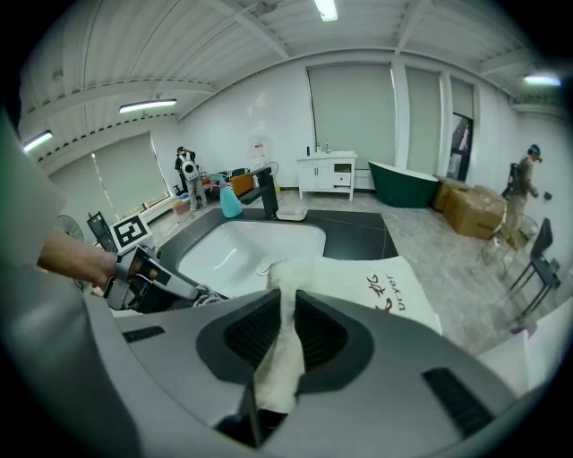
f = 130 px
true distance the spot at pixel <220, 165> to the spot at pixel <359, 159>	3.41 meters
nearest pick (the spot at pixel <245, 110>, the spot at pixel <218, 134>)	the spot at pixel <245, 110>
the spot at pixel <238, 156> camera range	2.99 meters
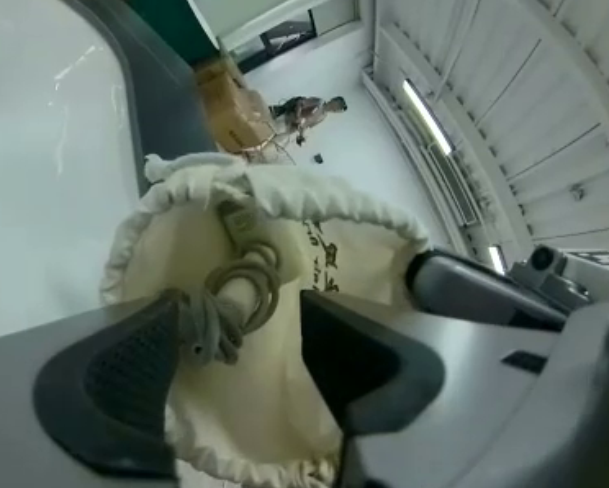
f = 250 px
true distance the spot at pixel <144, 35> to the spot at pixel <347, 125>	4.60 meters
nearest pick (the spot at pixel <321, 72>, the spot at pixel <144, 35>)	the spot at pixel <144, 35>
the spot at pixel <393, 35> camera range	2.67 meters
